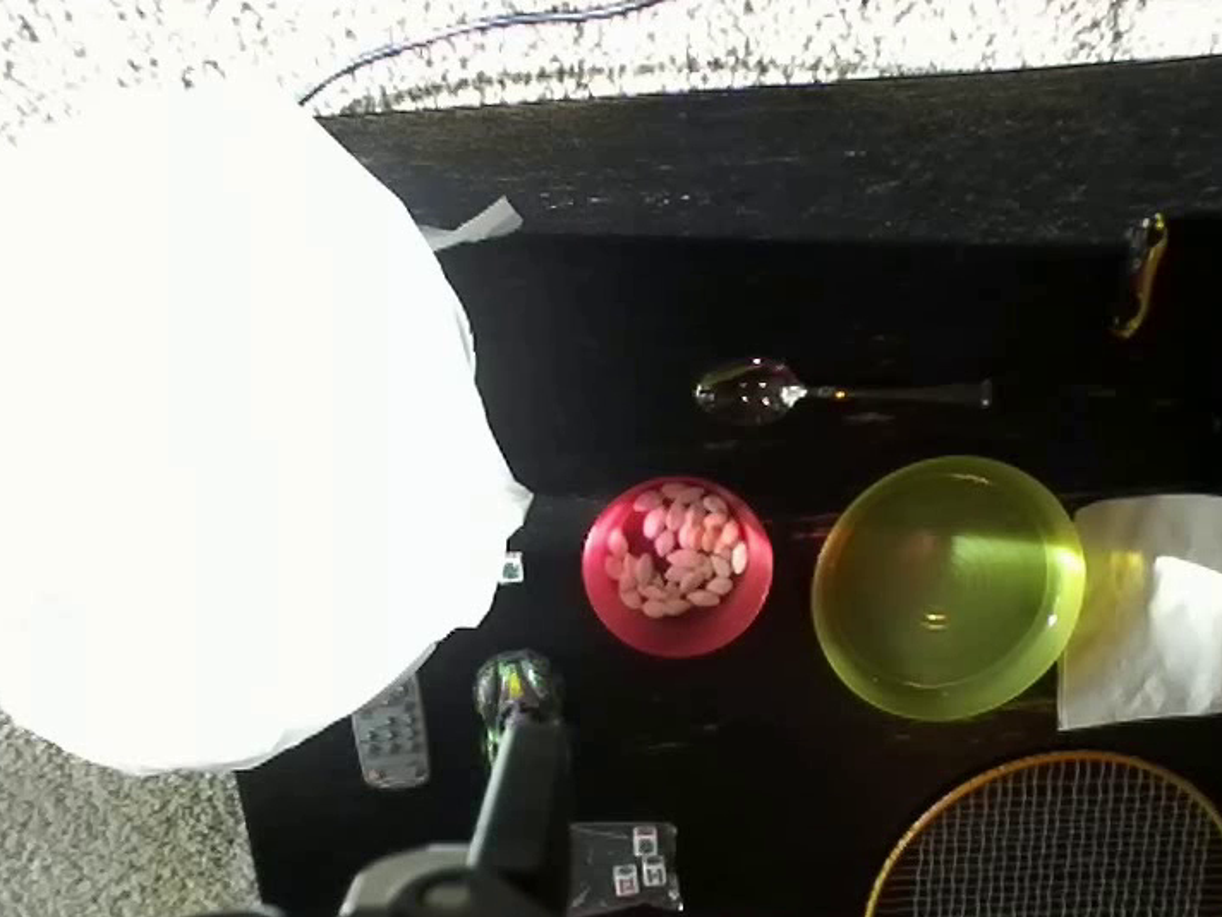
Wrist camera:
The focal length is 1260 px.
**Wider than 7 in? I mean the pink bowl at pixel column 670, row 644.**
no

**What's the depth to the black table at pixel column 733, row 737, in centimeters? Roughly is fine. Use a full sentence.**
The distance from the camera to the black table at pixel column 733, row 737 is 89 cm.

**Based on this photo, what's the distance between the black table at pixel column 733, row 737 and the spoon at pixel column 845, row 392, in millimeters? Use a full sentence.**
The Euclidean distance from the black table at pixel column 733, row 737 to the spoon at pixel column 845, row 392 measures 252 mm.

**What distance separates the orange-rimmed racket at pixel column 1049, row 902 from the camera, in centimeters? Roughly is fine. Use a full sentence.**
The orange-rimmed racket at pixel column 1049, row 902 appears at a camera distance of 95 cm.

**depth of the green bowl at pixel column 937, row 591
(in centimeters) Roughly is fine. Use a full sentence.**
Measured from the camera, the green bowl at pixel column 937, row 591 is 86 cm away.

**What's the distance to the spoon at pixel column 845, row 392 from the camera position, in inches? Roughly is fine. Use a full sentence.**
From where the picture was taken, the spoon at pixel column 845, row 392 is about 32 in away.

